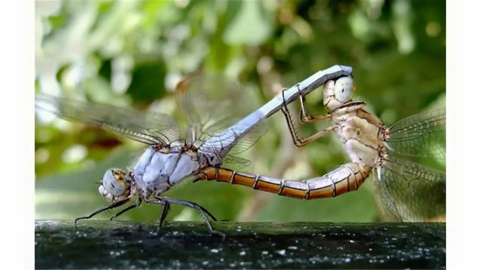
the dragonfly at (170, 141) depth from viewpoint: 13.8 centimetres.
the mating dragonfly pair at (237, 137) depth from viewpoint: 13.5 centimetres.
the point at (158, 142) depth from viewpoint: 13.8 centimetres.
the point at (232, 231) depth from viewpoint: 12.4 centimetres.
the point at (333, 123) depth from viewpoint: 13.6 centimetres.
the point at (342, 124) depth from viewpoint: 13.6 centimetres.
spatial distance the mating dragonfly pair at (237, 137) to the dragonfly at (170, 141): 1.1 centimetres.
